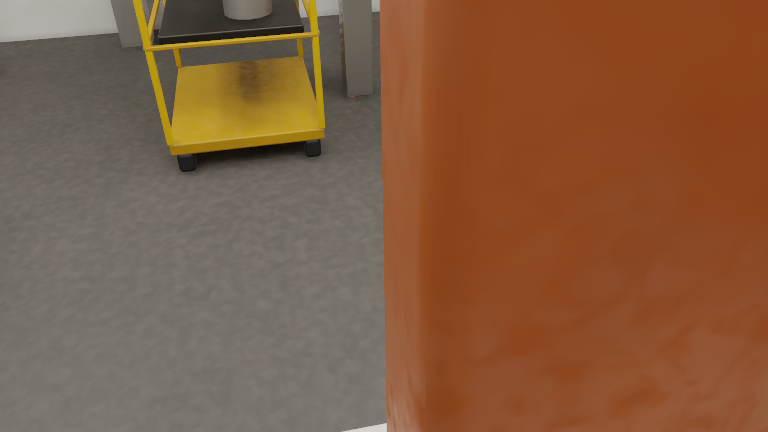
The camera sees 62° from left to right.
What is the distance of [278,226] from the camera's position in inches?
105.81

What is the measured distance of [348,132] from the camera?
3.356 m

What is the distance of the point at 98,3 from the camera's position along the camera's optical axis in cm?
450.2

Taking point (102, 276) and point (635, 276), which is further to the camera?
point (102, 276)

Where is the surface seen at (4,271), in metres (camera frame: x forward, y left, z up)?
(2.472, 1.466, -0.214)

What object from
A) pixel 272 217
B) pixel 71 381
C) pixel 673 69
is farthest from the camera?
pixel 272 217

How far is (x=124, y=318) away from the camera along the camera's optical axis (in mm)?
2254

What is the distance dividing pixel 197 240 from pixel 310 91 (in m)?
1.153

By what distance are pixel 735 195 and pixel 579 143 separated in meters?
0.071

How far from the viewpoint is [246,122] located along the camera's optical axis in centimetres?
311.6

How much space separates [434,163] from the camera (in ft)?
0.665

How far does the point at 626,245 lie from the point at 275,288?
221.4 centimetres

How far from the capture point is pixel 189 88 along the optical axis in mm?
3448

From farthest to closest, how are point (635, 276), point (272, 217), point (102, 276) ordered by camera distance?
1. point (272, 217)
2. point (102, 276)
3. point (635, 276)

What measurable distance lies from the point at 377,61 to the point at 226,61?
3.232 ft

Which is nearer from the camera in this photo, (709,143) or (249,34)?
(709,143)

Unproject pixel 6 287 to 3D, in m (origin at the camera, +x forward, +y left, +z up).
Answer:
(2.396, 1.414, -0.268)

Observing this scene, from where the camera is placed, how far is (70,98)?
12.271 feet

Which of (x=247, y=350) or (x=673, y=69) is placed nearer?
(x=673, y=69)

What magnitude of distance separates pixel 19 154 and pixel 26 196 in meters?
0.436

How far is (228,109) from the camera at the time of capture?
10.612 feet

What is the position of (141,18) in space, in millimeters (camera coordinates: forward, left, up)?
(2589, 981, 799)

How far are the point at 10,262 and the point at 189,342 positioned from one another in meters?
0.921
